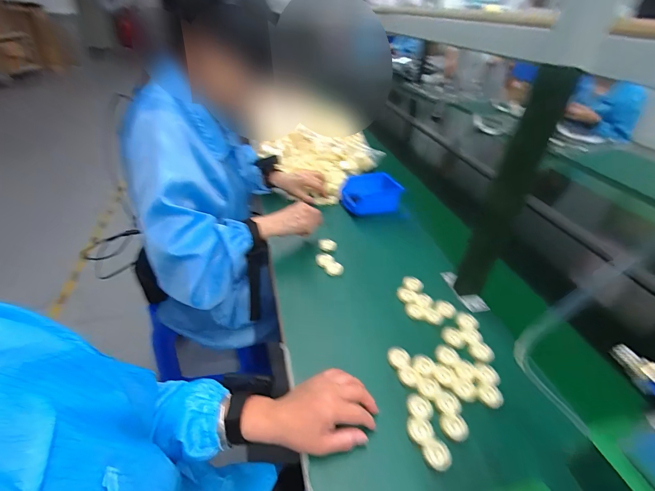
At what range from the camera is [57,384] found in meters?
0.232

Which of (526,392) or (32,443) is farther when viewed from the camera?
(526,392)

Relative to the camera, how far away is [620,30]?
0.363 m

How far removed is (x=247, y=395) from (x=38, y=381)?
254 millimetres

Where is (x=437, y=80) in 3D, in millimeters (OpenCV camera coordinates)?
(771, -1158, 2267)

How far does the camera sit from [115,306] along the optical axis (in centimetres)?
87.6

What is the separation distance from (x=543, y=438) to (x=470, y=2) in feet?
2.598

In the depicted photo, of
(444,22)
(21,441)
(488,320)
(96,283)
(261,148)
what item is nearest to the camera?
(21,441)

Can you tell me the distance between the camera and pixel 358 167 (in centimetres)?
106.6

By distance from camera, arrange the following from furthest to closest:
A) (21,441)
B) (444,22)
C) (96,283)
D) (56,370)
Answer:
(96,283)
(444,22)
(56,370)
(21,441)

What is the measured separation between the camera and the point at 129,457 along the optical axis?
0.263 metres

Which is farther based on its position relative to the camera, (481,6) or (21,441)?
(481,6)

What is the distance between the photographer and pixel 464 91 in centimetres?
216.0

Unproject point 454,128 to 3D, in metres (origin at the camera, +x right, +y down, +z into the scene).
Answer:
(0.701, -0.644, 1.783)

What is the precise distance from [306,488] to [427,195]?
730 mm

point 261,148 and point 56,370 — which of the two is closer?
point 56,370

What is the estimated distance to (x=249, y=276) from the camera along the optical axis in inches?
33.62

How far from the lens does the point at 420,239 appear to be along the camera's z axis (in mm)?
788

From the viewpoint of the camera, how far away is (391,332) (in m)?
0.595

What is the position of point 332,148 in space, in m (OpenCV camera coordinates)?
(0.017, -0.321, 1.071)

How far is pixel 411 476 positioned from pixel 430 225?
0.557 m

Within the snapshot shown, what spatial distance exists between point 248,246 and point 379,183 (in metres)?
0.415

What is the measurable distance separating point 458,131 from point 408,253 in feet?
4.237
